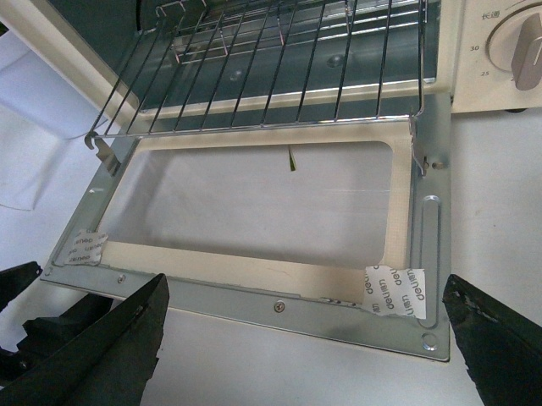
Give me the direct distance from point (x=146, y=232) to the door at pixel (x=253, y=293). (Unit: centimetres) Digits only.
15.2

From where the camera sits, does the door at pixel (x=253, y=293) lie nearer than point (x=146, y=232)? Return a boolean.
true

the depth at point (x=261, y=365)? (Unit: centimetres) Digits only.
21.5

how far away is point (x=329, y=289) from the camera in this shot
(Unit: centimetres) Digits only.
18.1

Check which of point (x=334, y=230) and point (x=362, y=292) is farther from the camera.
point (x=334, y=230)

distance camera point (x=470, y=222)
(Unit: centimetres) Digits only.
21.3

what is distance of point (x=302, y=96) to the camera
(Unit: centimetres) Digits only.
23.7

What's the as-the-crow-flies distance from point (x=261, y=365) to point (x=334, y=230)? (Unit: centimetres) Digits only.
10.3

